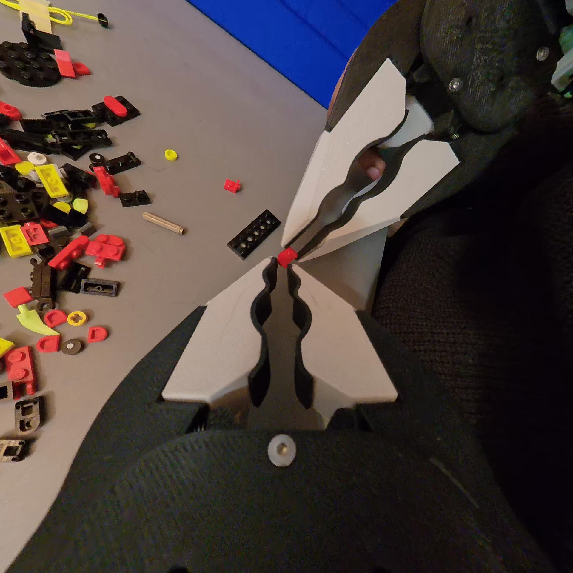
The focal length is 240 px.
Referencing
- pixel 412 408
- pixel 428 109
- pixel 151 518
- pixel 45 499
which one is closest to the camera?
pixel 151 518

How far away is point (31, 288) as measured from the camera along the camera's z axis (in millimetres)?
117

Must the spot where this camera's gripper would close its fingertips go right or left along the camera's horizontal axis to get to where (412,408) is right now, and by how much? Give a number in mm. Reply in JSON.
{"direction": "right", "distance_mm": 33}

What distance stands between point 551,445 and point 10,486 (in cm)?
22.8

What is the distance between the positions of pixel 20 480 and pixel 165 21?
0.342 meters

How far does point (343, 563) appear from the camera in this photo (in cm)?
3.7

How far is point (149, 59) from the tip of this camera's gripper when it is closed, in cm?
21.0

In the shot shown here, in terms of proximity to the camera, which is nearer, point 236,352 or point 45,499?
point 236,352

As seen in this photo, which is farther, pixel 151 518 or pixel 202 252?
pixel 202 252

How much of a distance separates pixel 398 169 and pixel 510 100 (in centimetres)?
5.9

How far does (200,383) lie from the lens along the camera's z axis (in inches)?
2.66

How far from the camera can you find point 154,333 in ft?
0.451

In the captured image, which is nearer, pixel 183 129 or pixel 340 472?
pixel 340 472

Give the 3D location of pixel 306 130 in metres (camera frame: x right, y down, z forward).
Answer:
(0.021, -0.163, 0.251)

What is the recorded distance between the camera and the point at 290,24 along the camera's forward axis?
0.224 m

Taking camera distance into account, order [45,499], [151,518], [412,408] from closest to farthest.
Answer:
[151,518]
[412,408]
[45,499]

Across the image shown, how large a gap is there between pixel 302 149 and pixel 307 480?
261 mm

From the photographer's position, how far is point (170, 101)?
19.3 cm

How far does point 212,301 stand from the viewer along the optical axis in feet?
0.327

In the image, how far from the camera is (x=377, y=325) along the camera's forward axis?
88 millimetres

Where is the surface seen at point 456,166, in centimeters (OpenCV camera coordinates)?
(9.2, -6.5, 13.0)

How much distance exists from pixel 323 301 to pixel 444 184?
0.333 ft

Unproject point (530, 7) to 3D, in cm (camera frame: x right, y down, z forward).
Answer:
(10.8, -12.3, 10.6)

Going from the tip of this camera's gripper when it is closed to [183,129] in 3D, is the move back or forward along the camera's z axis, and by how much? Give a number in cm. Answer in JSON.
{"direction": "forward", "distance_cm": 3.7}

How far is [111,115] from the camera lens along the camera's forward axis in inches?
6.43

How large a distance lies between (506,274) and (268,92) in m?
0.265

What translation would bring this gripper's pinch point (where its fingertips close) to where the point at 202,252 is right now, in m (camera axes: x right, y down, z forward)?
(-0.058, -0.009, 0.012)
